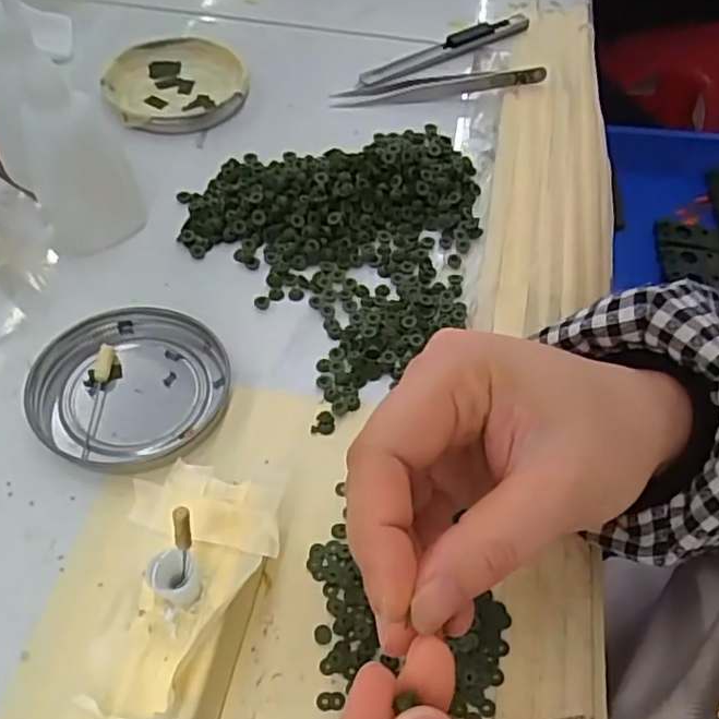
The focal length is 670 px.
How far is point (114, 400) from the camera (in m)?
0.276
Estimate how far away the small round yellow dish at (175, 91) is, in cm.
39.1
